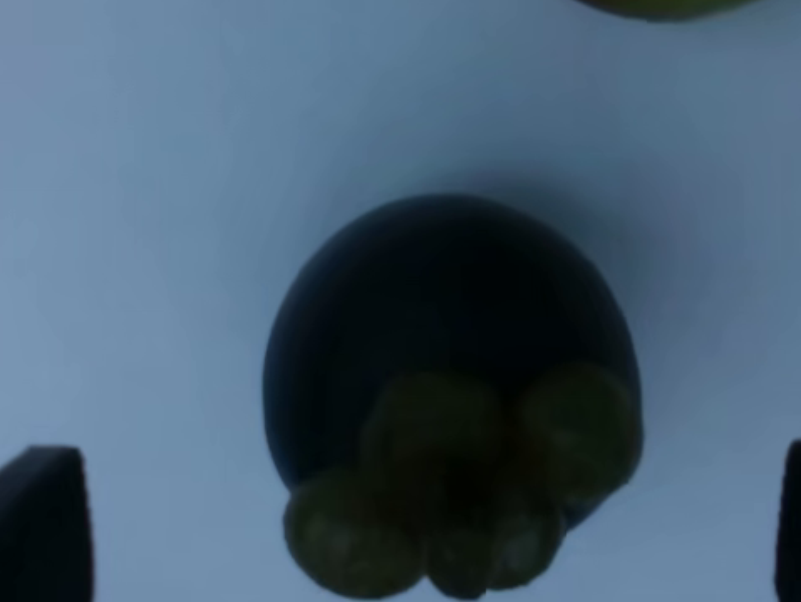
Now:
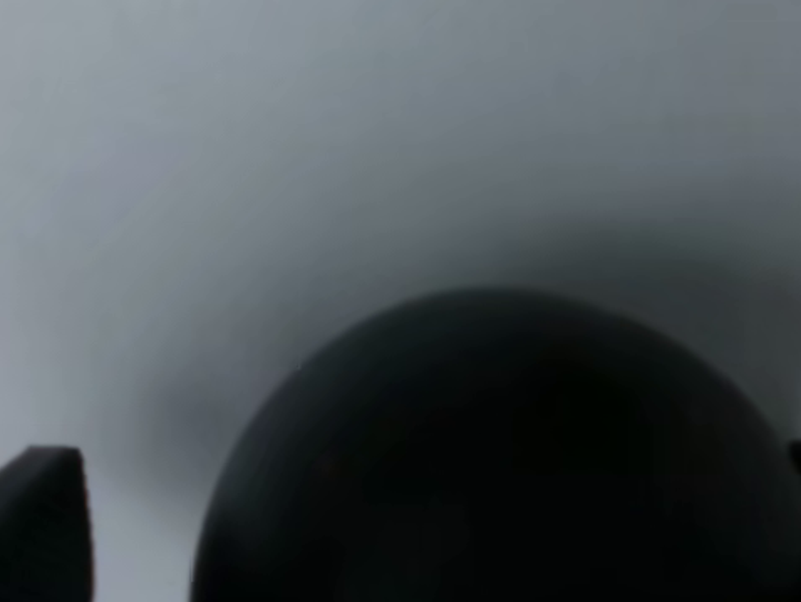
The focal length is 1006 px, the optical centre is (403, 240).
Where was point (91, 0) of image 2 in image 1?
[198, 47]
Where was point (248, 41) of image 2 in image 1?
[293, 72]
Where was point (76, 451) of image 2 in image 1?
on the gripper
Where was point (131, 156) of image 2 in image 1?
[217, 143]
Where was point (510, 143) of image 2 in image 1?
[452, 136]
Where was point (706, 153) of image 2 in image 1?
[571, 143]
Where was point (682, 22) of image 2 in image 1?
[554, 64]
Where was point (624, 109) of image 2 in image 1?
[521, 116]
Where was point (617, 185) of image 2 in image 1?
[518, 163]
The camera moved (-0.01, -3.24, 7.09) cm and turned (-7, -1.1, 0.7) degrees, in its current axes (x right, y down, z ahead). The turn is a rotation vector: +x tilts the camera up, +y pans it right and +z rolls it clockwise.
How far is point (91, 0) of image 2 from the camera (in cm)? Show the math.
Match in image 1: (198, 47)
Lens distortion: small
With the camera's turn undone = (198, 47) rotated by (7, 1.1, -0.7) degrees = (209, -81)
Parallax in x = 209 - 91 = 118 px
Pixels from centre = 209 - 403 = -194 px
Depth = (focal length × move right - pixels from centre × move ahead) / parallax = (1006 × (-0.01) - (-194) × 7.09) / 118 = (-10.06 - (-1375.46)) / 118 = 1365.4 / 118 = 11.6 cm
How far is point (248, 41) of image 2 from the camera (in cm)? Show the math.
Match in image 1: (293, 72)
Lens distortion: small
With the camera's turn undone = (293, 72) rotated by (7, 1.1, -0.7) degrees = (307, -56)
Parallax in y = -56 - 41 = -97 px
Pixels from centre = -56 - 240 = -296 px
Depth = (focal length × move down - pixels from centre × move ahead) / parallax = (1006 × (-3.24) - (-296) × 7.09) / (-97) = (-3259.44 - (-2098.64)) / (-97) = -1160.8 / (-97) = 12.0 cm
